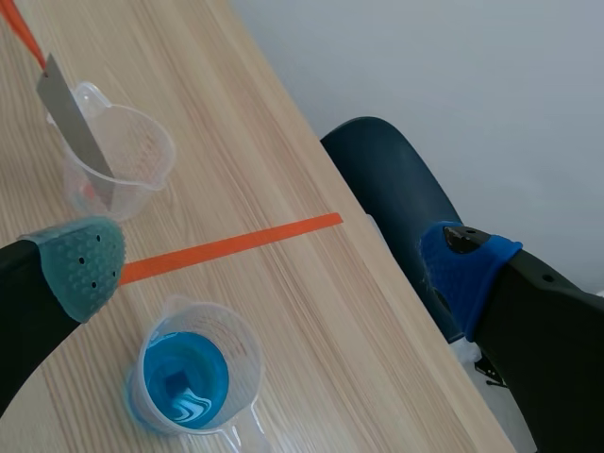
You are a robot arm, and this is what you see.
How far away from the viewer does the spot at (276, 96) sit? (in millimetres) 662 mm
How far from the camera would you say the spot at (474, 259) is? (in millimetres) 90 mm
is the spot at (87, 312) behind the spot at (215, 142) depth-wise No
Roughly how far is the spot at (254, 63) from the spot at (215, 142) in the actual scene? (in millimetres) 245 mm
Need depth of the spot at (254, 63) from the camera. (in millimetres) 679 mm
